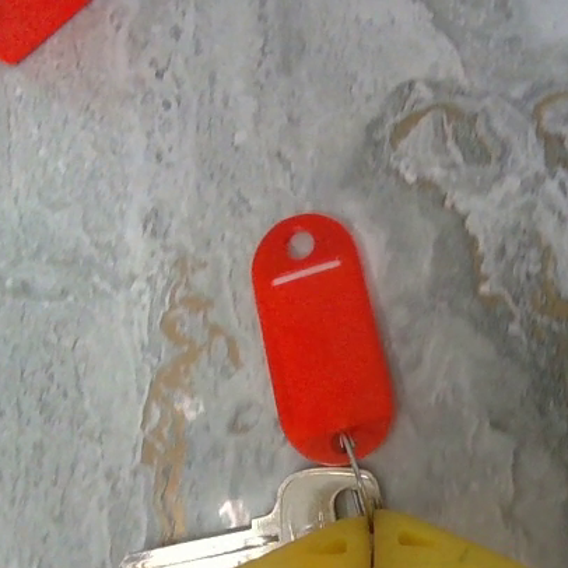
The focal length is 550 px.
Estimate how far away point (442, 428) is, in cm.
9.8
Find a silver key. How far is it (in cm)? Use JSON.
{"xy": [185, 565], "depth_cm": 10.7}
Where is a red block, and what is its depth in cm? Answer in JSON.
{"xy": [10, 28], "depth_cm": 12.6}
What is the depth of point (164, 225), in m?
0.118
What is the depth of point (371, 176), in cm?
10.8
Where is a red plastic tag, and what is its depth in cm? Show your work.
Pixel: (330, 381)
Endpoints: (266, 351), (377, 327)
Apparent span = sqrt((377 - 266)^2 + (351 - 327)^2) = 114 px
Real span: about 2.2 cm
Distance = focal length * real span / apparent span = 550 * 2.2 / 114 = 10.6 cm
